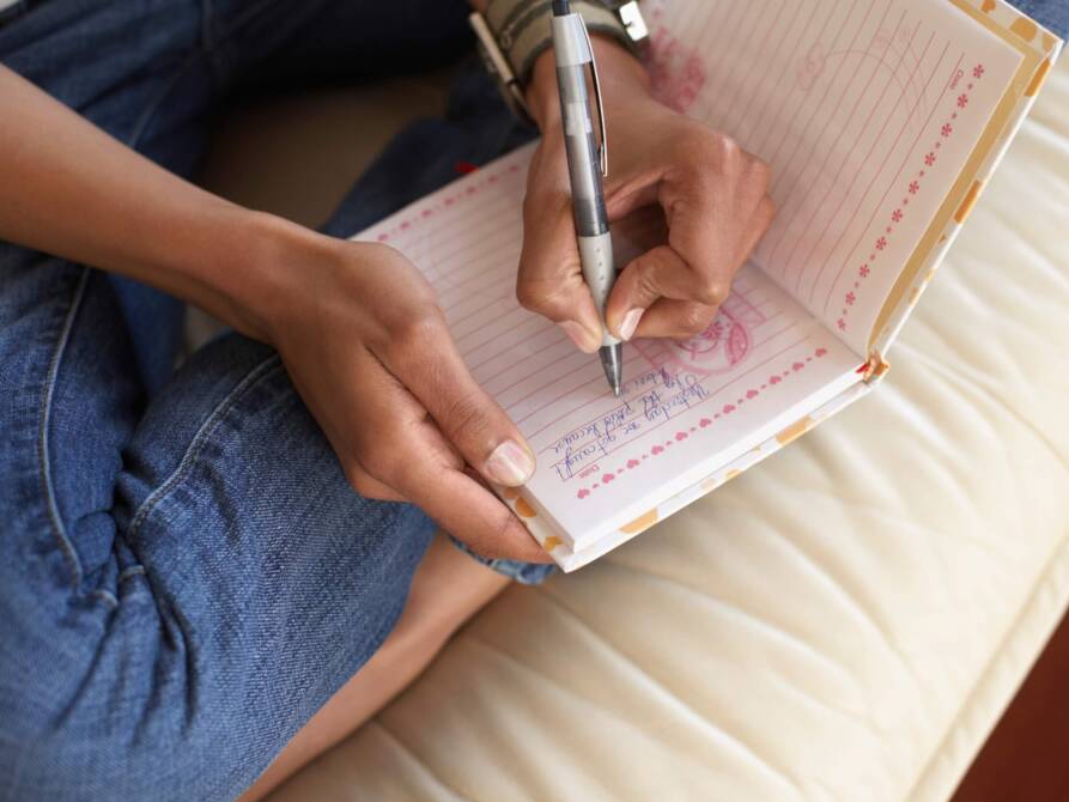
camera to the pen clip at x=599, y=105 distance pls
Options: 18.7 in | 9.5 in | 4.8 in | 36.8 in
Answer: 18.7 in
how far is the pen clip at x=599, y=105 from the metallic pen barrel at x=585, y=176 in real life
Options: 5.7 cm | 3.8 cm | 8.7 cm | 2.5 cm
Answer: 2.5 cm
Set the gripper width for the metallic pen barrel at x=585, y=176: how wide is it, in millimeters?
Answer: 10 mm
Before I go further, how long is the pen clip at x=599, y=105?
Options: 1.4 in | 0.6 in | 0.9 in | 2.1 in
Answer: 2.1 in
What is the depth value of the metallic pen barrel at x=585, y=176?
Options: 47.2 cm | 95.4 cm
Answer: 47.2 cm
